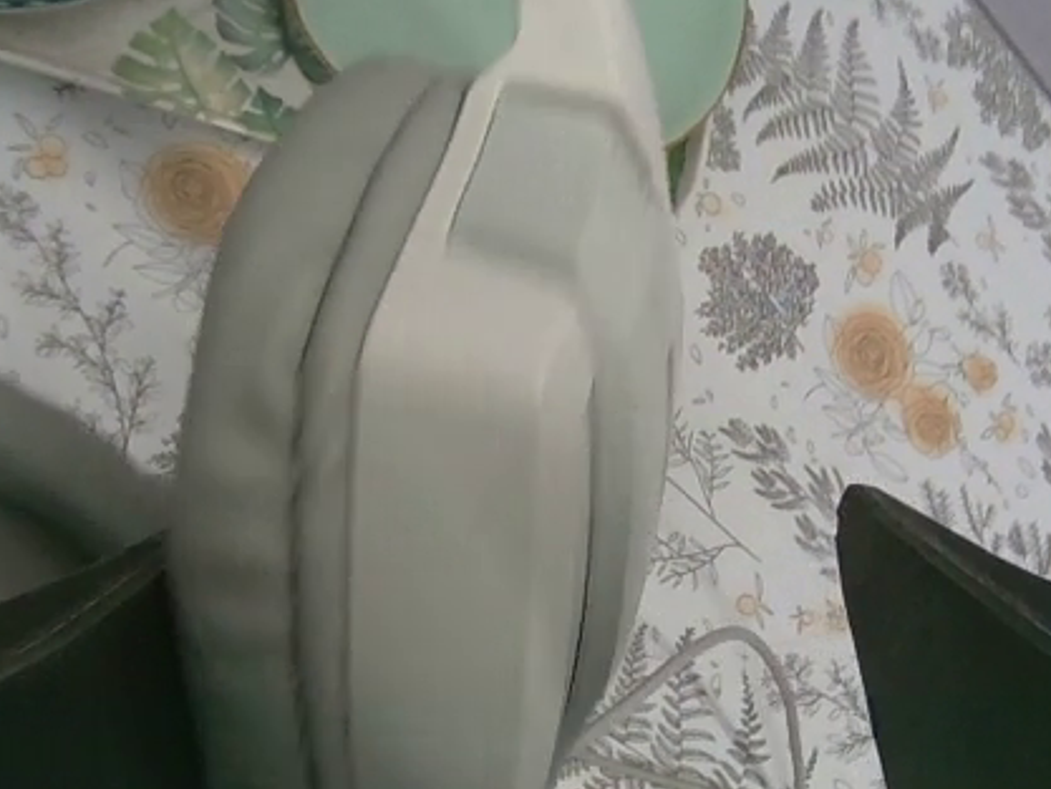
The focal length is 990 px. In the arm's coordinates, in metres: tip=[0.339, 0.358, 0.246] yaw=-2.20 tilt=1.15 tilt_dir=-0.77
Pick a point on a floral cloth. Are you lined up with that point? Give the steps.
Floral cloth: pixel (936, 316)
Going straight down, the gripper lands at: (378, 588)
Offset right in the picture ~ 0.248 m
Offset up in the picture ~ 0.128 m
Picture right, in the arm's axes = (cos(yaw), sin(yaw)) = (cos(-2.20), sin(-2.20)) = (-0.589, -0.808)
Picture up, in the arm's axes = (-sin(yaw), cos(yaw)) = (0.808, -0.589)
Move = offset right * picture right + offset up * picture up = 0.248 * (-0.589, -0.808) + 0.128 * (0.808, -0.589) = (-0.043, -0.276) m
Target = tip + move = (0.339, 0.358) + (-0.043, -0.276) = (0.296, 0.082) m
Distance to move = sqrt((-0.043)**2 + (-0.276)**2) = 0.279 m
Lined up (within 0.02 m)? 0.279 >= 0.02, so no
